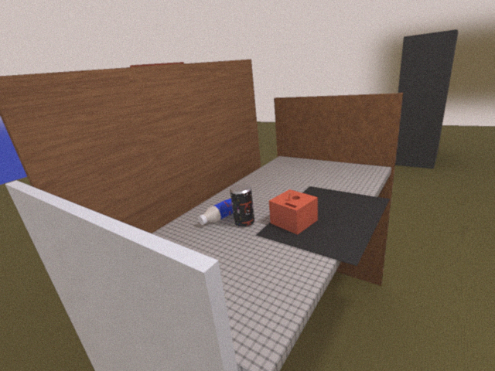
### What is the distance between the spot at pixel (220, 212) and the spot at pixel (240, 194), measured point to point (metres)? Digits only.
0.12

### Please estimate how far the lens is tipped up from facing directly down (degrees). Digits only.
67

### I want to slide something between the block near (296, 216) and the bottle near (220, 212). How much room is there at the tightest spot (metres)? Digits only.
0.13

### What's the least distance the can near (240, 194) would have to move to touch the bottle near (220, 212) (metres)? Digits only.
0.03

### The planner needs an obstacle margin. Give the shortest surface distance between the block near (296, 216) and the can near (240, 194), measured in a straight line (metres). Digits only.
0.05

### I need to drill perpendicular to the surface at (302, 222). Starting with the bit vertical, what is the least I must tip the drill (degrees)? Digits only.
90

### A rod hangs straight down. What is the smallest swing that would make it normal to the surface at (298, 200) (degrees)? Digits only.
6

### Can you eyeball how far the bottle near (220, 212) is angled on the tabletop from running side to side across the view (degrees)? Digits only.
43

